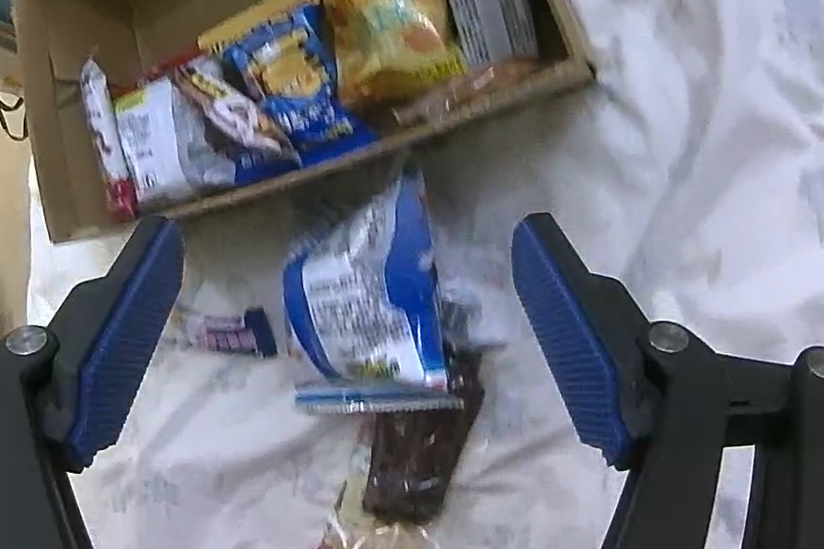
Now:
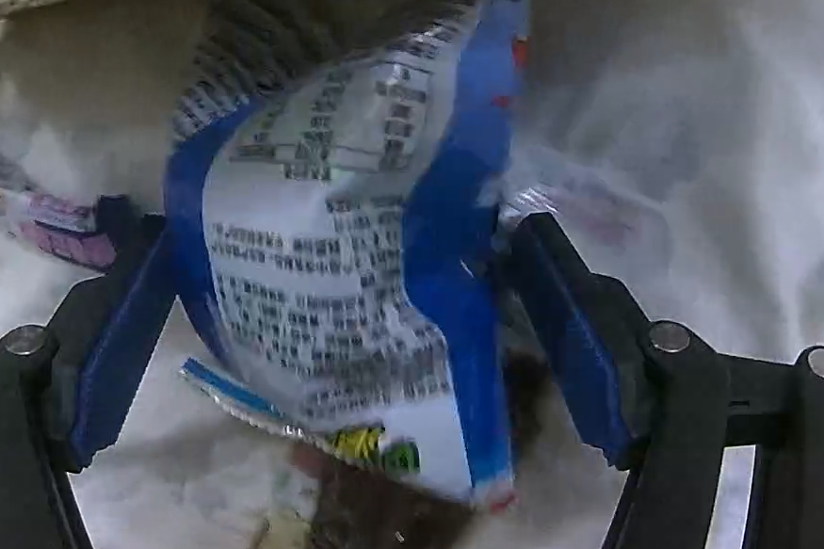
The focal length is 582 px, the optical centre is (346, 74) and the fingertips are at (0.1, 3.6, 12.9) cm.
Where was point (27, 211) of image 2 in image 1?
[202, 326]
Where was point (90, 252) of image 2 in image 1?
[241, 341]
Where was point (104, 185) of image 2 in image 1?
[248, 302]
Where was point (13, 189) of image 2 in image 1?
[192, 314]
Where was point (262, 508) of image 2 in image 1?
[342, 479]
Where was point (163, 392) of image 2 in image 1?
[286, 416]
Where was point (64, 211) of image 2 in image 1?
[225, 321]
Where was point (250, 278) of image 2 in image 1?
[324, 300]
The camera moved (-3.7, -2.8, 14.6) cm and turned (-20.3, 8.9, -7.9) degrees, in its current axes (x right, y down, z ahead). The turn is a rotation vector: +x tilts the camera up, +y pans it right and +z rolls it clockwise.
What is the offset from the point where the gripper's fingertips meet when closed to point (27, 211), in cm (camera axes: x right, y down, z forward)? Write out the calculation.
Match in image 1: (202, 326)
Lens distortion: too large to triangulate
Depth by eye ≈ 16.3 cm
Right of the camera ≈ -10.2 cm
Down from the camera ≈ 4.4 cm
From the fingertips = (right, down, depth) - fingertips = (-10.2, 4.4, 16.3) - (0.1, 3.6, 12.9) = (-10.3, 0.8, 3.4) cm
Between the fingers? no
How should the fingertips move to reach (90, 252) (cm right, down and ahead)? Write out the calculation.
Match in image 1: (241, 341)
Lens distortion: too large to triangulate
Depth by eye ≈ 15.7 cm
Right of the camera ≈ -7.7 cm
Down from the camera ≈ 5.4 cm
From the fingertips = (right, down, depth) - fingertips = (-7.7, 5.4, 15.7) - (0.1, 3.6, 12.9) = (-7.8, 1.8, 2.8) cm
Between the fingers? no
